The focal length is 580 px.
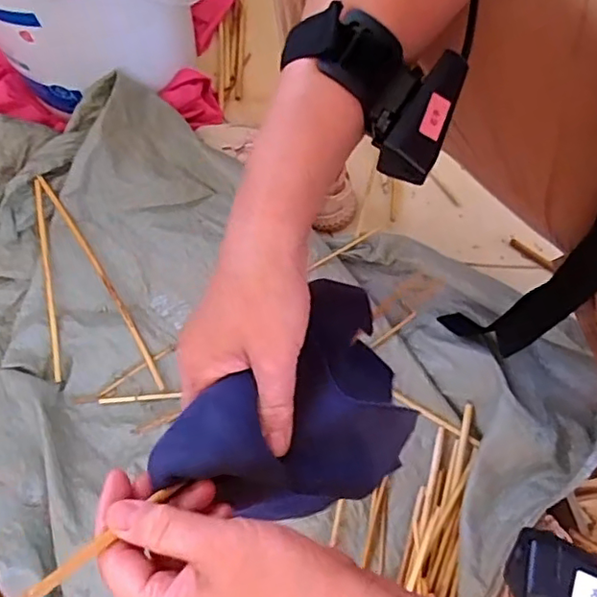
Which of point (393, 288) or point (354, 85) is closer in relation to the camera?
point (354, 85)

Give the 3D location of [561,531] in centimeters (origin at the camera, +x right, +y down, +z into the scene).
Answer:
(28.1, 24.8, 61.7)

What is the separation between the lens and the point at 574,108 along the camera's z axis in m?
0.395

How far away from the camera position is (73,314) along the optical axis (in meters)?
0.716

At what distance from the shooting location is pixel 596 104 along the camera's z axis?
0.397 meters

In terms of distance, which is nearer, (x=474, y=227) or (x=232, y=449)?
(x=232, y=449)

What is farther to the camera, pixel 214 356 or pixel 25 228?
pixel 25 228

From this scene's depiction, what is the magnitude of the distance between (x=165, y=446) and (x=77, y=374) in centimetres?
46.7

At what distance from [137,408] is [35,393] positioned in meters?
0.117

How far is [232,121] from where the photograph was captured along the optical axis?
0.793 m

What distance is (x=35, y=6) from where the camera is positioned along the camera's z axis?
577mm

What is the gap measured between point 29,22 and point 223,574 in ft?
1.962

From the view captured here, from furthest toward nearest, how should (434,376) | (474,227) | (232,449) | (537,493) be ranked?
(474,227) > (434,376) > (537,493) > (232,449)

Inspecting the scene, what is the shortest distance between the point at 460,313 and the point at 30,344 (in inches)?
20.61

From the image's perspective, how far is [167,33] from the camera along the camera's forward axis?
67.9cm

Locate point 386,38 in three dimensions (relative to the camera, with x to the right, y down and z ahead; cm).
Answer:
(4.4, -13.1, 29.1)

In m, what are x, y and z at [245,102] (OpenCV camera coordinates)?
(-0.075, -0.278, 0.820)

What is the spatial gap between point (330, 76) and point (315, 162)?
0.044 m

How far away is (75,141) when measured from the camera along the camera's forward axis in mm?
720

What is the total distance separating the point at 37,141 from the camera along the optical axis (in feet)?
2.436

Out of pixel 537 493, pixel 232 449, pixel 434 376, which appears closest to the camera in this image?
pixel 232 449

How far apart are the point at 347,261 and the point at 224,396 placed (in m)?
0.463

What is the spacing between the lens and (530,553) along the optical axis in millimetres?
250
